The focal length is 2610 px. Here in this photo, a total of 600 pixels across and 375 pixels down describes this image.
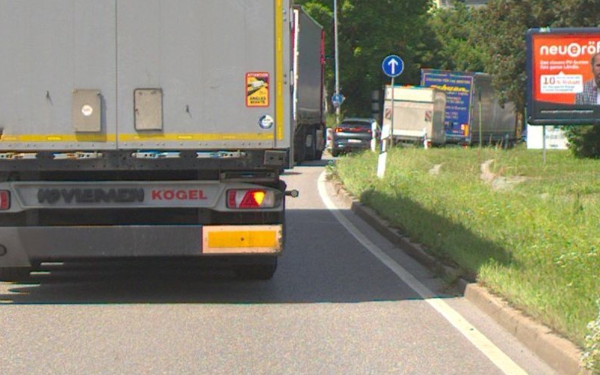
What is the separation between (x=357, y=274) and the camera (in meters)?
22.1

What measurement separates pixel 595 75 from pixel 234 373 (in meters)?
63.8

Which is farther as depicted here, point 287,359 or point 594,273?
point 594,273

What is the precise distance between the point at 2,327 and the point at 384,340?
2608 mm

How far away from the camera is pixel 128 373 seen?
1452cm

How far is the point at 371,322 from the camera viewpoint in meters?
18.1

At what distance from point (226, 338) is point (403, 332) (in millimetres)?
1193

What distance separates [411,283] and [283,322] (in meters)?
3.35

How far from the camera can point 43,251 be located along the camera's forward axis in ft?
60.9

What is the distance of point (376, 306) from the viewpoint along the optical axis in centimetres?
1881

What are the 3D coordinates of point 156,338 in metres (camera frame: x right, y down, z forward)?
(-0.90, 0.95, 16.51)

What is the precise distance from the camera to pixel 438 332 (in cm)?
1688

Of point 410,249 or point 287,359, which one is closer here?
point 287,359

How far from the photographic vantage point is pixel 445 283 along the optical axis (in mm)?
21123

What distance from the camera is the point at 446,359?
49.8 ft

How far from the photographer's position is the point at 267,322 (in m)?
18.0

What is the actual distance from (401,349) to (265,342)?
95cm

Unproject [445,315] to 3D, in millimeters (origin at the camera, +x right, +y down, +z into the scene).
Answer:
(1008, 877, 18131)

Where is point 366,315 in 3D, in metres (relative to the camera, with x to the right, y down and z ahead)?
(0.46, 0.88, 18.02)

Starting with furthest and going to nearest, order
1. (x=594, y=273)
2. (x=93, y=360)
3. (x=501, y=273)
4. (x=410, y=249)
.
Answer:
(x=410, y=249)
(x=501, y=273)
(x=594, y=273)
(x=93, y=360)

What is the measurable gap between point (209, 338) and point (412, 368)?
83.4 inches

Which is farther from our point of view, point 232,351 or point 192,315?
point 192,315

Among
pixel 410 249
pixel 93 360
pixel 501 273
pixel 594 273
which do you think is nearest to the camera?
pixel 93 360
